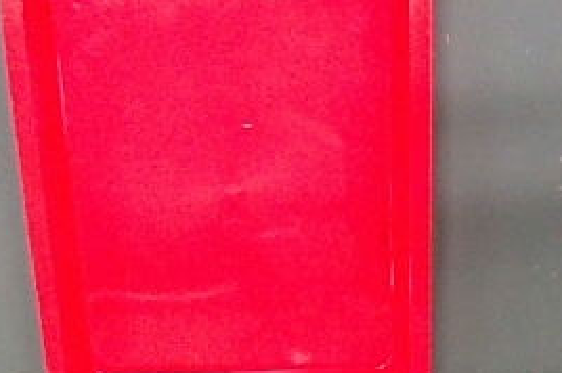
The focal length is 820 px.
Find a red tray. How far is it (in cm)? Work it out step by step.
Location: (223, 97)
Endpoints: (23, 189), (431, 177)
Size in pixels = √((431 − 23)² + (189 − 177)²) = 408 px
Real size ≈ 27.0 cm
Distance = focal length × real size ÷ size in pixels = 820 × 27.0 ÷ 408 = 54.3 cm
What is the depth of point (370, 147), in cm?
55.2
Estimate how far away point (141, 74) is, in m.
0.535
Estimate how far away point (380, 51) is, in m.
0.537
